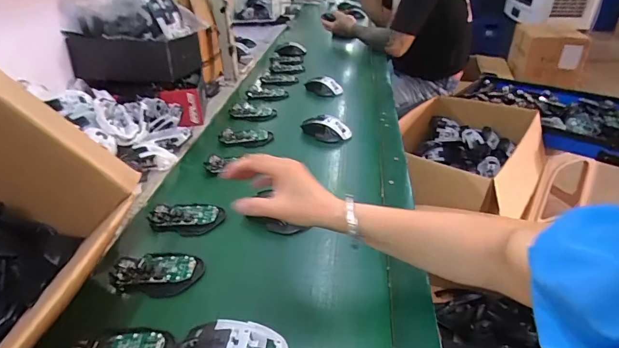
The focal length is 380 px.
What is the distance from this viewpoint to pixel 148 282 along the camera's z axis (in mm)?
495

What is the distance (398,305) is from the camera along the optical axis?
1.529ft

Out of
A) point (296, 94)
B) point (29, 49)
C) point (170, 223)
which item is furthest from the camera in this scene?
point (296, 94)

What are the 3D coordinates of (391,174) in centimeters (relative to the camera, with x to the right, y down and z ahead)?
(15.1, 0.0, 69.5)

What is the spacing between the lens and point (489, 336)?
0.744 meters

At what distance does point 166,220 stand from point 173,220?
0.41 inches

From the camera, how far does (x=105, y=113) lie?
0.783 m

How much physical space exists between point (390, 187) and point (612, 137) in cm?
99.5

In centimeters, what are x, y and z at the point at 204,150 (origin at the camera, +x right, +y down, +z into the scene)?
(-23.4, -5.2, 86.7)

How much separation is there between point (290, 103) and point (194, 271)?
0.611 m

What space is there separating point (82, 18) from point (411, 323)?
922 millimetres

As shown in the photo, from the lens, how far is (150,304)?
47.5cm

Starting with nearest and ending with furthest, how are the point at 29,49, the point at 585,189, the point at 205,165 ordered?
the point at 205,165 → the point at 29,49 → the point at 585,189

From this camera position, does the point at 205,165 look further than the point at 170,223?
Yes

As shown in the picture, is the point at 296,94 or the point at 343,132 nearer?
the point at 343,132

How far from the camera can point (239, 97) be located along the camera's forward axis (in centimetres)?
106.6

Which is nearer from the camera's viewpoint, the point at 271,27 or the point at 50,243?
the point at 50,243

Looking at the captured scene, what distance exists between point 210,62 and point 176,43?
23.9cm

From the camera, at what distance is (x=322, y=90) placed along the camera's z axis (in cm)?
106.6

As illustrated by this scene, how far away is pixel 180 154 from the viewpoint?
0.818 metres

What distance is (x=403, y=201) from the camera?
66.4 cm

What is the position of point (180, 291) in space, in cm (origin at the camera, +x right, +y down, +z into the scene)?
(-16.4, 15.0, 49.2)

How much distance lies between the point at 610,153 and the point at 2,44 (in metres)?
1.605
